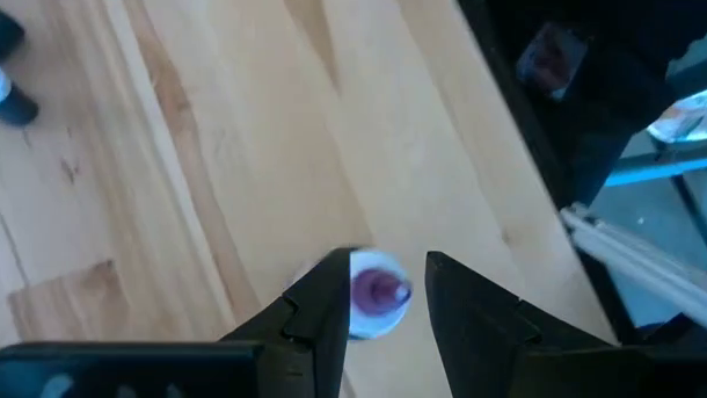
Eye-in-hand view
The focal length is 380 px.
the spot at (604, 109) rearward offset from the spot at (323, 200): 33 cm
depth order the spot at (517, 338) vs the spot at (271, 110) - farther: The spot at (271, 110)
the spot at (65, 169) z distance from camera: 20 cm
